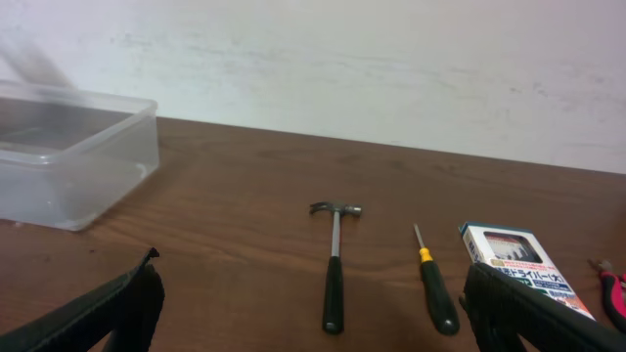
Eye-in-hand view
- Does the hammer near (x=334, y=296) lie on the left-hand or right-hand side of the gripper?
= right
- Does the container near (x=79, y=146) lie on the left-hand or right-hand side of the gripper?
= left
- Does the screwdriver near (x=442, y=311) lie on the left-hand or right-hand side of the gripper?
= right
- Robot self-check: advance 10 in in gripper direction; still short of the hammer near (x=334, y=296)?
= no
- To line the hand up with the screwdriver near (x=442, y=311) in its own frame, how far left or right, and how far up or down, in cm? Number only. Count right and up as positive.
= (11.6, -15.5)
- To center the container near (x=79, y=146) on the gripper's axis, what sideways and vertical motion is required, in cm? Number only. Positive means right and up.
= (-23.5, -3.5)
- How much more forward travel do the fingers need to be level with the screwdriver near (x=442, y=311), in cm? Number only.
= 13.3
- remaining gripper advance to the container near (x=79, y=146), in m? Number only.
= 0.228
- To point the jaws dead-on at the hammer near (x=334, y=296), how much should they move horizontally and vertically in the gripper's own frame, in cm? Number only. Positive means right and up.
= (2.1, -14.9)
